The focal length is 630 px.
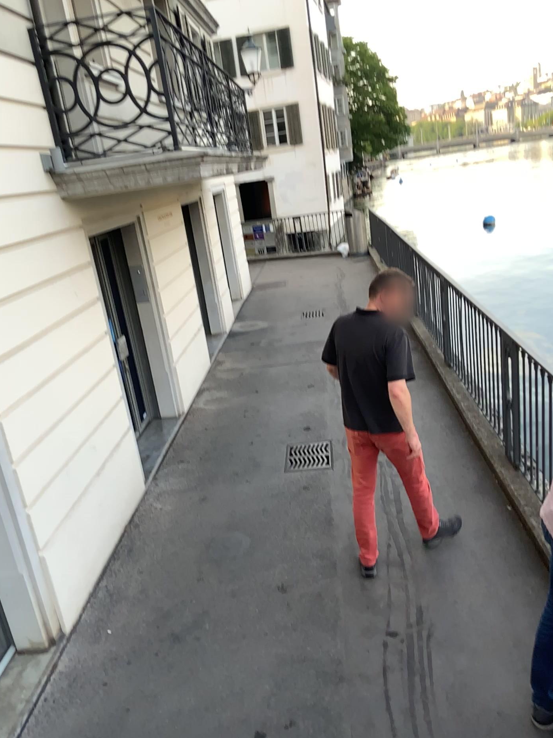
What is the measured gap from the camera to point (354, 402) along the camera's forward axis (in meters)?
3.53

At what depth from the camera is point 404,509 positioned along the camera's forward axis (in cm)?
425

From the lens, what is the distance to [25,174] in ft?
12.7

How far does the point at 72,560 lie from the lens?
12.7ft

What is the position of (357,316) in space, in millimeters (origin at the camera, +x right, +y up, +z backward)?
(443, 286, -3457)

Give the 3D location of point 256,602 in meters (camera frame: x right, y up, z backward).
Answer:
(-0.12, -1.38, -3.75)

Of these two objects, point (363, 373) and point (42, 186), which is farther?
point (42, 186)

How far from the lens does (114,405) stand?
492 cm

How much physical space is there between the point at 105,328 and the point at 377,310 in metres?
2.42

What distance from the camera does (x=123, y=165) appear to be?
432 centimetres

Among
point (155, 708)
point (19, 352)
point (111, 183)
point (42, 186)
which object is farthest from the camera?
point (111, 183)

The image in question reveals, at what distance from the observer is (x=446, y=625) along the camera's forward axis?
3349 mm

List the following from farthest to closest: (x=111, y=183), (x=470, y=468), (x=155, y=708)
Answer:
(x=470, y=468) > (x=111, y=183) > (x=155, y=708)

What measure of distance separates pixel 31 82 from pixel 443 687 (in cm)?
421

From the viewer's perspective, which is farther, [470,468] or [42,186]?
[470,468]

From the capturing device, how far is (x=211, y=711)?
9.92 feet

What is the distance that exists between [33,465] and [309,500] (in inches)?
83.9

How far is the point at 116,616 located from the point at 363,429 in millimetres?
1851

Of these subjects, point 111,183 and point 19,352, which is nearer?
point 19,352

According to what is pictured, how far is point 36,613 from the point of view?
349cm

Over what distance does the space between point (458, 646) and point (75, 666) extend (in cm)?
204

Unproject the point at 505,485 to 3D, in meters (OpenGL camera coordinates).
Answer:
(1.62, -0.83, -4.47)

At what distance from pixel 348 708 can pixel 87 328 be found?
9.85ft
